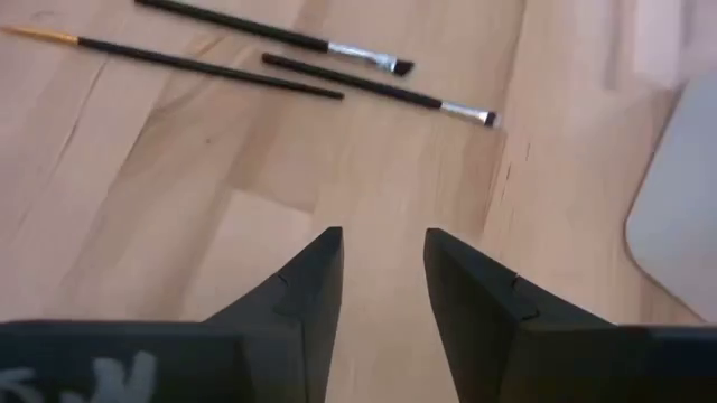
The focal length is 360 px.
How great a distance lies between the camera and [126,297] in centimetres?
15.6

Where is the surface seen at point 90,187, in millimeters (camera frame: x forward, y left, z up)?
(163, 120, 7)

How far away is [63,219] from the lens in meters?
0.157

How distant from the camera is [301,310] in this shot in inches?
2.39

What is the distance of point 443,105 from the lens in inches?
8.54

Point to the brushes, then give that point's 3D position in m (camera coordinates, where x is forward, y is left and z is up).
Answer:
[301,67], at (0.199, 0.029, 0.075)

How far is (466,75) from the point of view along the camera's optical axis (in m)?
0.227

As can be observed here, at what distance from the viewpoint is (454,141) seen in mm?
213

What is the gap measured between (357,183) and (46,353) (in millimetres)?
163

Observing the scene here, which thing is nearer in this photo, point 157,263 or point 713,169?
point 157,263

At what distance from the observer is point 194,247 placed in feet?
0.548

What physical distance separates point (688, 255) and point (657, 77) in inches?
5.31

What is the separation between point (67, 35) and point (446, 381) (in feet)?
0.828

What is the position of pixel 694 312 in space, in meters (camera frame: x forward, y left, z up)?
(0.221, -0.209, -0.068)

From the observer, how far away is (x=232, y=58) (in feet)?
0.635

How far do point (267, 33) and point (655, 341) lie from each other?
0.211 metres

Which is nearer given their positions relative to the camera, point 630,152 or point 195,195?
point 195,195
